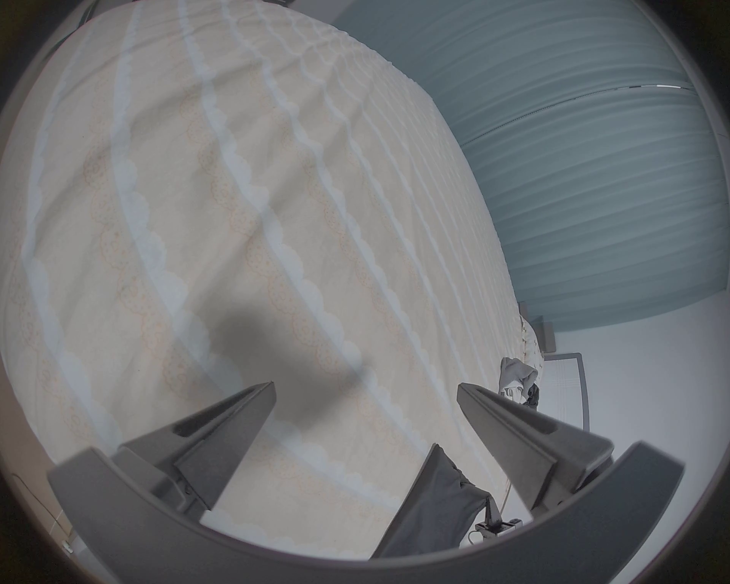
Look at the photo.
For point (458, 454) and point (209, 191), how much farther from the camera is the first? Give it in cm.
17.1
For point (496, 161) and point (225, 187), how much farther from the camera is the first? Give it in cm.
91.7
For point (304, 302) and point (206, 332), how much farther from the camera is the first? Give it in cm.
4.7
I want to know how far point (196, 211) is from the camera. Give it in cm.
9.3
